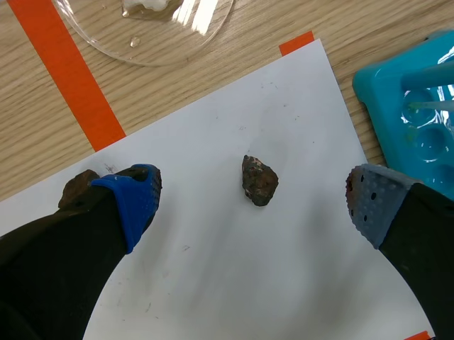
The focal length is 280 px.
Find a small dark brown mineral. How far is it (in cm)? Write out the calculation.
Pixel: (260, 180)
Edge pixels: (242, 172), (273, 193)
Span in pixels = √((273 - 242)² + (193 - 172)²) = 37 px
Actual span ≈ 1.9 cm
Distance = focal length · actual span / span in pixels = 280 · 1.9 / 37 = 14.4 cm
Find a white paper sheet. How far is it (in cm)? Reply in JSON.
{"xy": [223, 268], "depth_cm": 17.2}
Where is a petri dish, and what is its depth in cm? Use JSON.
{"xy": [137, 35], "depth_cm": 14.5}
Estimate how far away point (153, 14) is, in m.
0.143
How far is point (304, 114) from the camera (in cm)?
15.6
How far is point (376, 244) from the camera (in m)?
0.101
